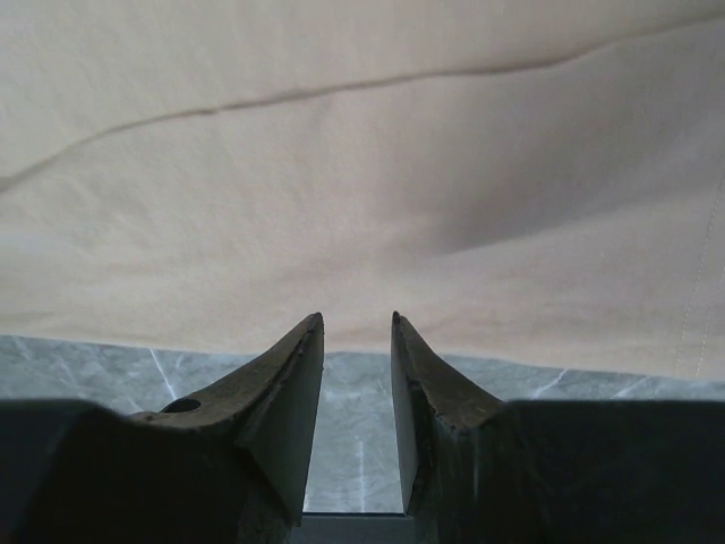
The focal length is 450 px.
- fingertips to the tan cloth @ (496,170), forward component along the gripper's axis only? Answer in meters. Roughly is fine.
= 0.05
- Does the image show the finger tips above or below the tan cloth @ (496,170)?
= below
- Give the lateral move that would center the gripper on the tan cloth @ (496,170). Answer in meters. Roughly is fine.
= right 0.05
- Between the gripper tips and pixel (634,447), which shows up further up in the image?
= the gripper tips
